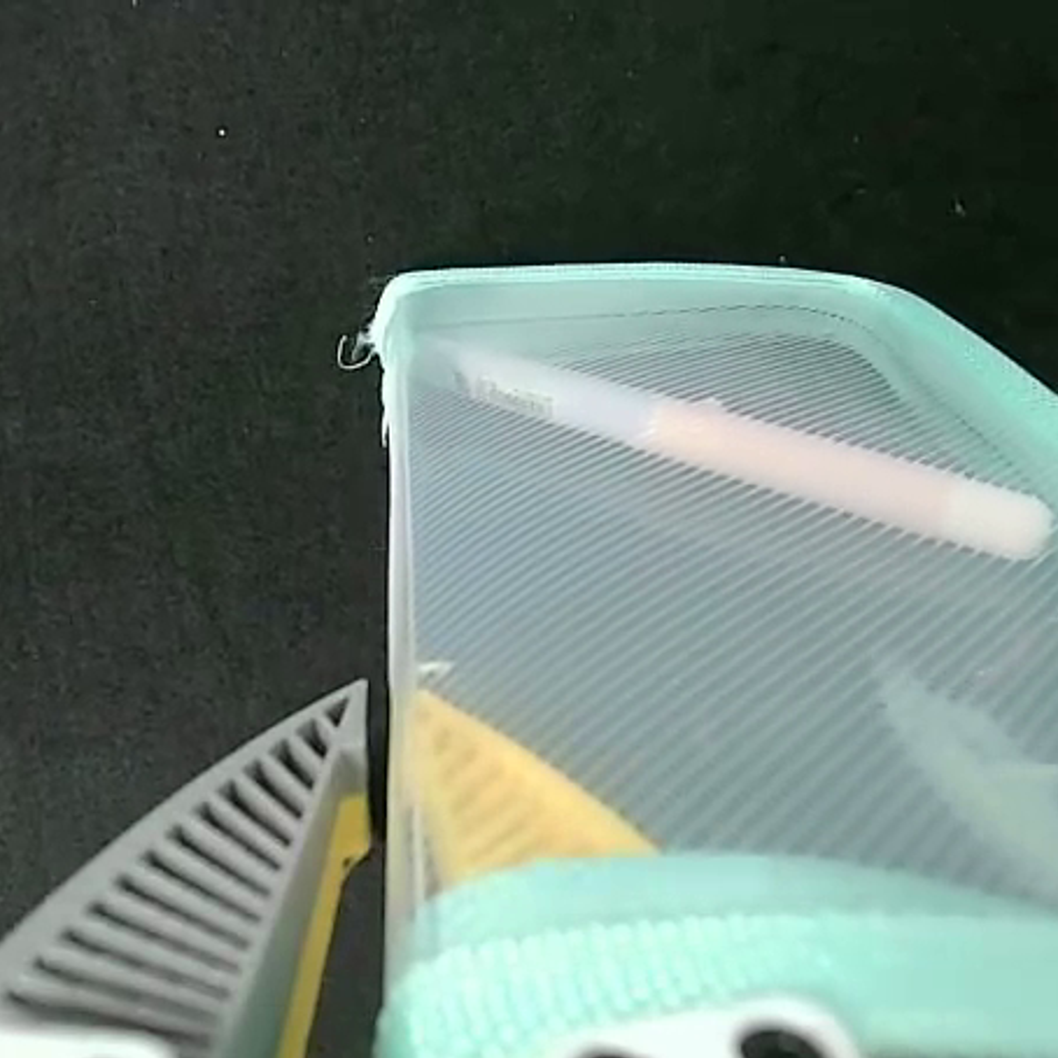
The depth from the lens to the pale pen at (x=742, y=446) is 8 in.
